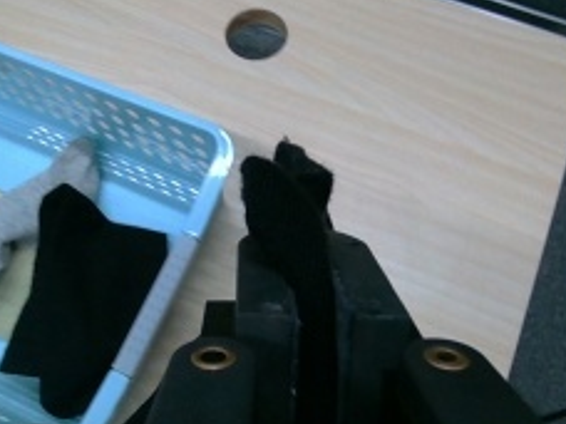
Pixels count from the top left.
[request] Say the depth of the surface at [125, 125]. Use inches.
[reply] 13.5
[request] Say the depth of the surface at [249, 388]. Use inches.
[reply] 2.6
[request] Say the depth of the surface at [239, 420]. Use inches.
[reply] 2.4
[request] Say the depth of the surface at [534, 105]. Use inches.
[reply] 16.3
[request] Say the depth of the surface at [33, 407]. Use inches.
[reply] 12.8
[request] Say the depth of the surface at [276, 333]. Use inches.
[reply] 3.1
